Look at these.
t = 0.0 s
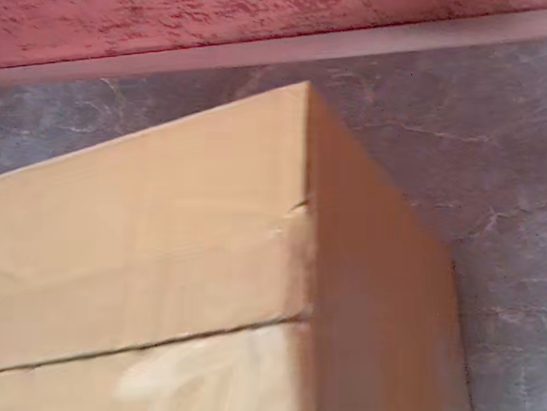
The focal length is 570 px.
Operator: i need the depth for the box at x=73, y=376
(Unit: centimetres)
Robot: 16.9 cm
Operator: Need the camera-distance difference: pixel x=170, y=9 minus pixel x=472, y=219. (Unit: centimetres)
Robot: 15.2 cm
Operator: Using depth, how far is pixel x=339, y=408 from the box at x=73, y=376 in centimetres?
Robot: 7.3 cm
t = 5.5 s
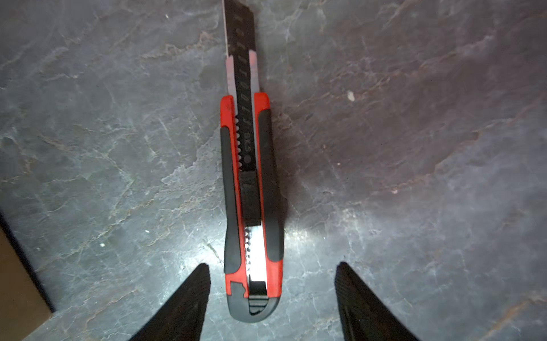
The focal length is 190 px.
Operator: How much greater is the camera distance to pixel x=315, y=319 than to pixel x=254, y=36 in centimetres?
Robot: 3.1 cm
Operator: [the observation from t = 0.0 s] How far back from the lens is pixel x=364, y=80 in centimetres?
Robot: 36.7 cm
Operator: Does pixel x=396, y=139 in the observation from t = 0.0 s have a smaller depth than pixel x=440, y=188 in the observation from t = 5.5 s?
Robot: no
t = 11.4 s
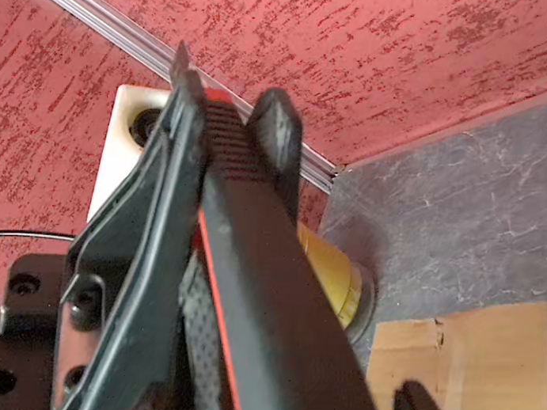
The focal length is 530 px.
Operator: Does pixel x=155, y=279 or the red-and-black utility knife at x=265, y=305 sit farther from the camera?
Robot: pixel x=155, y=279
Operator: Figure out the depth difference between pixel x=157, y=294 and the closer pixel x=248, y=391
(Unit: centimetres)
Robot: 3.6 cm
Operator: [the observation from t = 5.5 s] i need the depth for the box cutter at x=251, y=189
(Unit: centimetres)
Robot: 11.5 cm
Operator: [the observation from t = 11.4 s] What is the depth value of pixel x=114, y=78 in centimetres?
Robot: 81.6 cm
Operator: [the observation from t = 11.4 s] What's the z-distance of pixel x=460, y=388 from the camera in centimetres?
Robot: 30.6 cm
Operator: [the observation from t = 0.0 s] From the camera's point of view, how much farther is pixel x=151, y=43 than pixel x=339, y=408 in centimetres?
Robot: 36.5 cm
